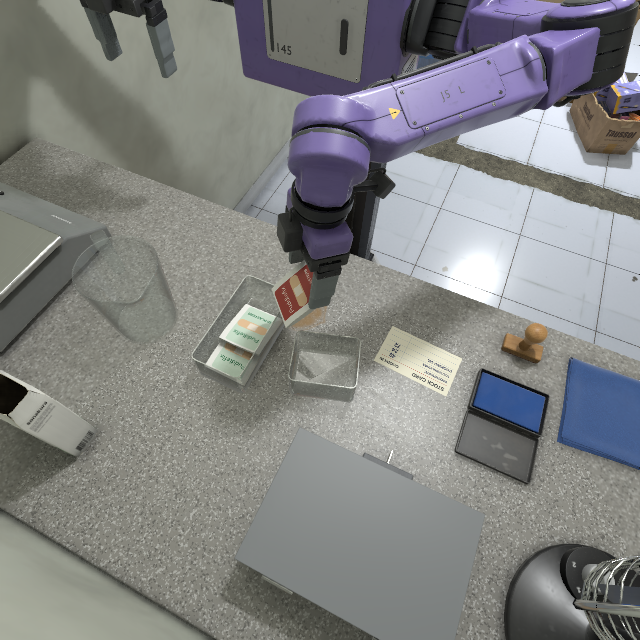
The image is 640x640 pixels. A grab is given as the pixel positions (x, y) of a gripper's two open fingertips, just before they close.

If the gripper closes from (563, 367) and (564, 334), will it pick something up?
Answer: No

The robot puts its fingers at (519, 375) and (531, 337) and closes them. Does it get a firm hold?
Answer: No

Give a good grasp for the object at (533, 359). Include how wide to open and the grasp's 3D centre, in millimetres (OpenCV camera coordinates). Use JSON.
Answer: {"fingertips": [[518, 326], [545, 351]], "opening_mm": 56, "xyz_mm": [336, 30, 680]}

